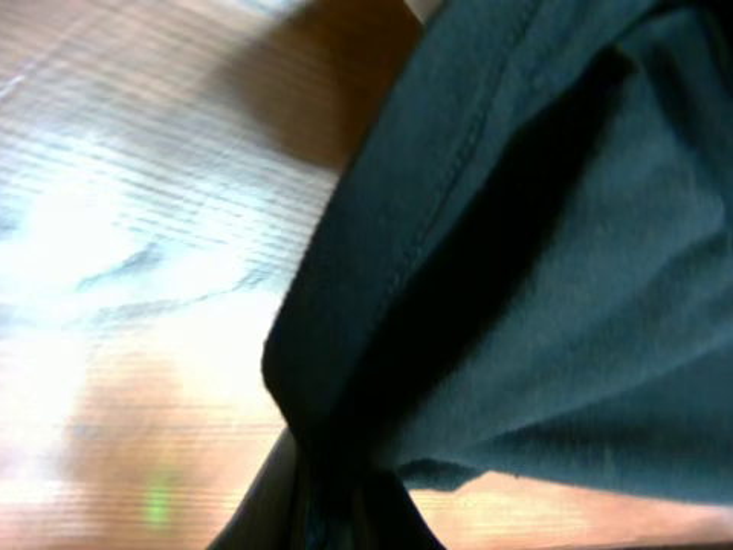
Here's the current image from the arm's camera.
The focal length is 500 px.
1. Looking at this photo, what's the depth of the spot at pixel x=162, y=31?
101 mm
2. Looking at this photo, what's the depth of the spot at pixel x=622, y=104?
135 mm
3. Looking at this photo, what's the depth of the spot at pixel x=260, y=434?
201 mm
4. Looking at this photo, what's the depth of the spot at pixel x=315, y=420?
94 mm
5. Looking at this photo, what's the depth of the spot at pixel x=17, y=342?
140 mm
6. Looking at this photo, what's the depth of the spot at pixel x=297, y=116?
121 mm
